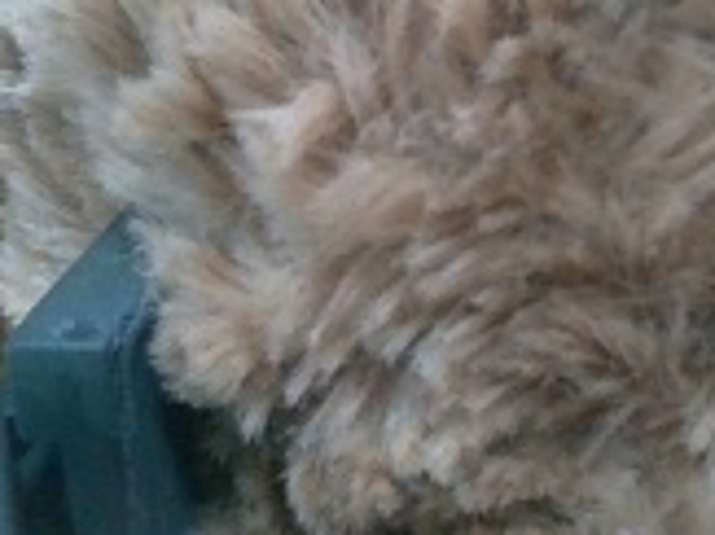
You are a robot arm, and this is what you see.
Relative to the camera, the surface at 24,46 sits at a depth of 8.4 cm.
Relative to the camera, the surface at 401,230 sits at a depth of 6.9 cm.
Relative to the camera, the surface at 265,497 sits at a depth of 8.0 cm.
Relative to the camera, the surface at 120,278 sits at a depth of 8.0 cm.
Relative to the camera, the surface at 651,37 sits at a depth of 6.5 cm.
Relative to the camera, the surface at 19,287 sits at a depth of 9.6 cm.
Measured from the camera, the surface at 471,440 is 7.2 cm away.
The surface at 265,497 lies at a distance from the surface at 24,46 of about 4.3 cm.
